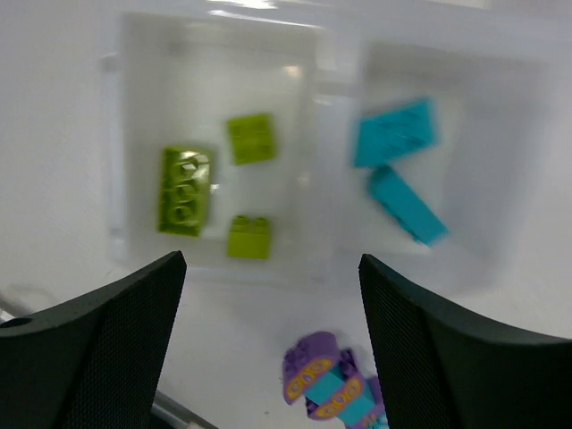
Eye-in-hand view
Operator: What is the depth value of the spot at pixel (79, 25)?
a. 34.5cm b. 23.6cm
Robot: b.
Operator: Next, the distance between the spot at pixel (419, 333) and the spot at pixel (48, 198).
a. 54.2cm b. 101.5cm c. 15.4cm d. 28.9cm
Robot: d.
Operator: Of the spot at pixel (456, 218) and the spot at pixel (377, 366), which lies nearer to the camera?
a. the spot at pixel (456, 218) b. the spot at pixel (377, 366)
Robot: b.
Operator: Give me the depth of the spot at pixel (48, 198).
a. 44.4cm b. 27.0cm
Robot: b.
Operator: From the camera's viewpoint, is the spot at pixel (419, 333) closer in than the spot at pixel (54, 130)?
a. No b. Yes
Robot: b.
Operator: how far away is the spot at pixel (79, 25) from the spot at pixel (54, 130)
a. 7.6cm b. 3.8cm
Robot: a.
